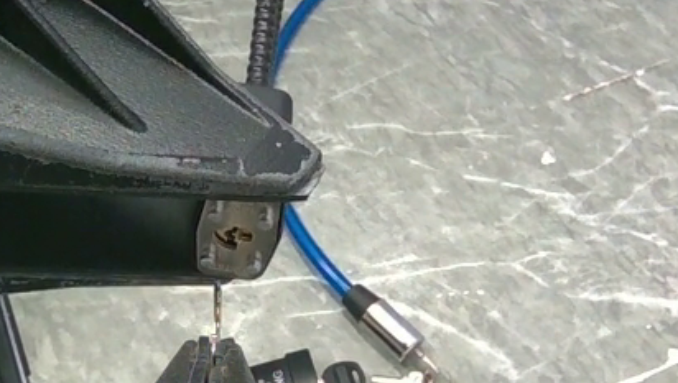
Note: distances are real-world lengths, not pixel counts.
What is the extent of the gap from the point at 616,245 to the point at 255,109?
473 millimetres

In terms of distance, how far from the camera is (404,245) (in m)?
0.552

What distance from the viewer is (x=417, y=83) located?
0.644 meters

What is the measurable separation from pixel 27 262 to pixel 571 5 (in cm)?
64.7

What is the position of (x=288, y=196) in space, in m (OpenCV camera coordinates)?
(-0.010, 0.001, 0.142)

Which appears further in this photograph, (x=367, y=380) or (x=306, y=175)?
(x=367, y=380)

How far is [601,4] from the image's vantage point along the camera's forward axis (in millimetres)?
705

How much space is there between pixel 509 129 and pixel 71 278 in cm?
51.3

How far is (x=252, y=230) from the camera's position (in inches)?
6.04

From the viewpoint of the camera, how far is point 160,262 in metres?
0.159

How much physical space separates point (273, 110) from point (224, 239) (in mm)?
30

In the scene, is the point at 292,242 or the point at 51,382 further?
the point at 292,242

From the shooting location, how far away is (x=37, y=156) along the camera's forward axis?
116 millimetres

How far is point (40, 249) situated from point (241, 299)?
1.237ft

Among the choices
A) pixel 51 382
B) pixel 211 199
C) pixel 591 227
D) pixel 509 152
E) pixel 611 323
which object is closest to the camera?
pixel 211 199

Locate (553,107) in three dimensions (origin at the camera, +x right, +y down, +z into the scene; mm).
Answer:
(175, -67, 634)

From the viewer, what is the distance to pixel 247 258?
0.159m

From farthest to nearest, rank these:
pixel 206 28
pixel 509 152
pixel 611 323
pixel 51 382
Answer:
pixel 206 28 > pixel 509 152 > pixel 611 323 > pixel 51 382

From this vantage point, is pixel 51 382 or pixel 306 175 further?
pixel 51 382

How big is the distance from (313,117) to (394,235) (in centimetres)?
13.1

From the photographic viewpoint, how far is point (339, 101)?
0.630m

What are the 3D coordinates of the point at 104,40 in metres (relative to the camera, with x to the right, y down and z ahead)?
(-0.047, -0.030, 0.142)

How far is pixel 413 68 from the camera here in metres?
0.654
